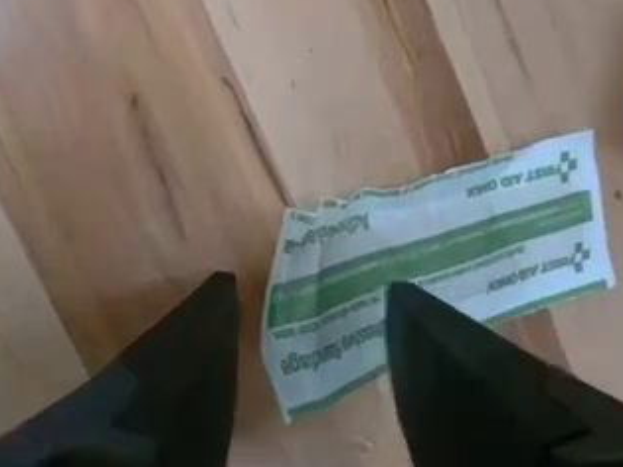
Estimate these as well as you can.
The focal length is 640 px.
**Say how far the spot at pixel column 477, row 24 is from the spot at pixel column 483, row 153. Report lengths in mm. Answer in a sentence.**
A string stretched from the spot at pixel column 477, row 24 to the spot at pixel column 483, row 153 would measure 24 mm.

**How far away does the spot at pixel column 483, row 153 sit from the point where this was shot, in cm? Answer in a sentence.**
In this image, the depth of the spot at pixel column 483, row 153 is roughly 12.3 cm.

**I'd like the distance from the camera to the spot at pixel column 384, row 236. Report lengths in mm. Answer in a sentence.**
The distance between the lens and the spot at pixel column 384, row 236 is 114 mm.

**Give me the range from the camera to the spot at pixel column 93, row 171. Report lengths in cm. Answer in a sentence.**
The range from the camera to the spot at pixel column 93, row 171 is 9.1 cm.

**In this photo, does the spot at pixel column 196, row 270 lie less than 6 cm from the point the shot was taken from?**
no

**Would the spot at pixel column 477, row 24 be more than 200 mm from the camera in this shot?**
no

